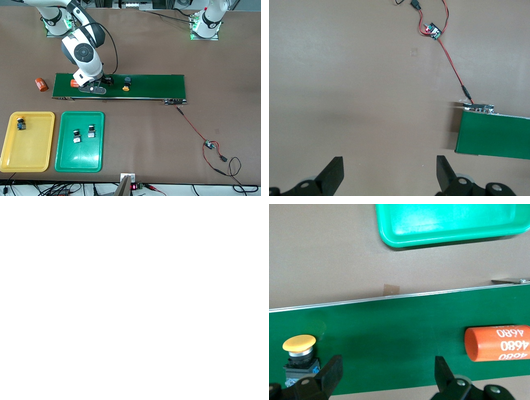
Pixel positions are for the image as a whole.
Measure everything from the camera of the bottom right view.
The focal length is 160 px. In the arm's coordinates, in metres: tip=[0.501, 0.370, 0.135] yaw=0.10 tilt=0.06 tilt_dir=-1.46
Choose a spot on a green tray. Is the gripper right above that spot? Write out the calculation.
Green tray: pixel (448, 228)
Where the gripper would land: (392, 334)
Gap right in the picture: about 0.096 m
Gap up in the picture: about 0.165 m
Picture right, in the arm's axes = (cos(yaw), sin(yaw)) = (cos(0.10), sin(0.10)) = (0.995, 0.100)
Picture up, in the arm's axes = (-sin(yaw), cos(yaw)) = (-0.100, 0.995)
Move = gap right * picture right + gap up * picture up = 0.096 * (0.995, 0.100) + 0.165 * (-0.100, 0.995) = (0.079, 0.174) m
Target = tip + move = (0.501, 0.370) + (0.079, 0.174) = (0.580, 0.544) m
Length of the move = sqrt(0.079^2 + 0.174^2) = 0.191 m
Lined up (within 0.02 m)? 0.191 >= 0.02, so no
